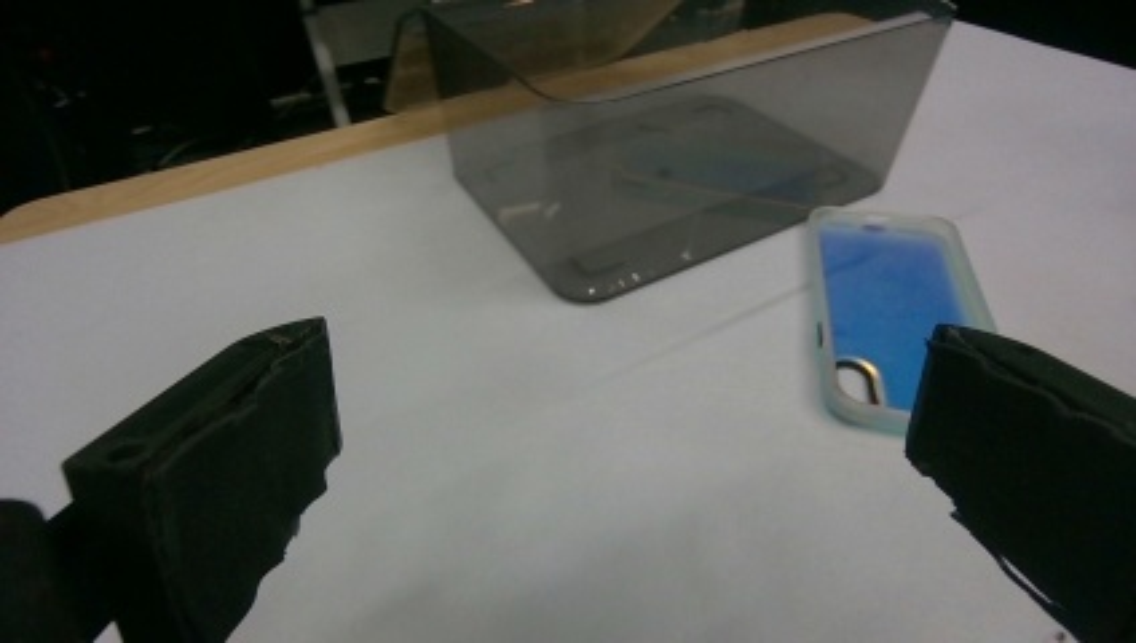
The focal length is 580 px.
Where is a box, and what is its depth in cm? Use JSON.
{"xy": [665, 121], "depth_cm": 22.9}
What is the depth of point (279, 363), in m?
0.073
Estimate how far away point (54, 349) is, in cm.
26.6
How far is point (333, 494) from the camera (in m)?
0.209
